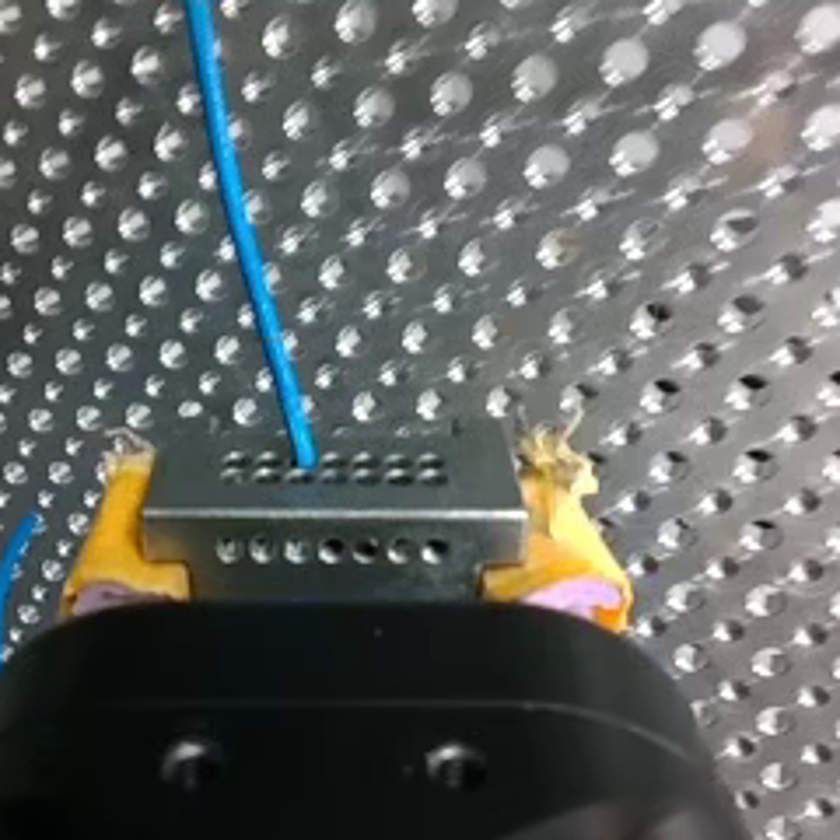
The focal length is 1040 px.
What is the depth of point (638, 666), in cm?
8.7
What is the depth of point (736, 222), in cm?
23.8
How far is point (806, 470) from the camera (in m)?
0.258
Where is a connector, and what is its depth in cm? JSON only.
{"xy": [330, 481], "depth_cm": 12.1}
